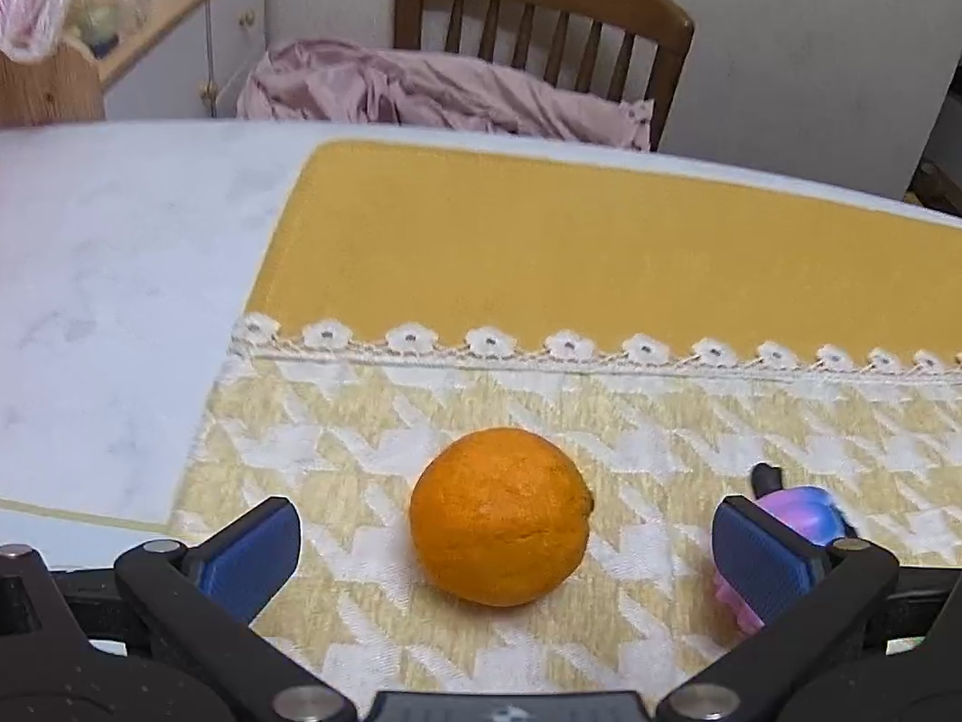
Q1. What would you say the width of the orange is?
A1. 0.053 m

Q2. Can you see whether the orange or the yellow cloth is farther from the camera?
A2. the yellow cloth

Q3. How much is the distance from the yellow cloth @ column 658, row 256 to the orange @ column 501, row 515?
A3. 0.222 m

